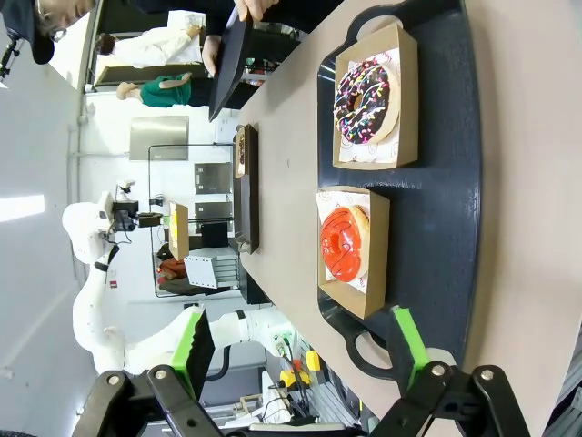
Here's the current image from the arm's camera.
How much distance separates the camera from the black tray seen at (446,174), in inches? Approx. 10.8 in
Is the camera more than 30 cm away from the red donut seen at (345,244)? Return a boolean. True
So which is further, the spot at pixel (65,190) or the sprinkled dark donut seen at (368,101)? The spot at pixel (65,190)
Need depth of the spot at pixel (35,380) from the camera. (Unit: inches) Approx. 81.0 in
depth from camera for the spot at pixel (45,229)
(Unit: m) Approx. 2.740 m
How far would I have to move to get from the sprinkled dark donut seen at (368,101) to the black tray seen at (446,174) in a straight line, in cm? Approx. 10.7 cm
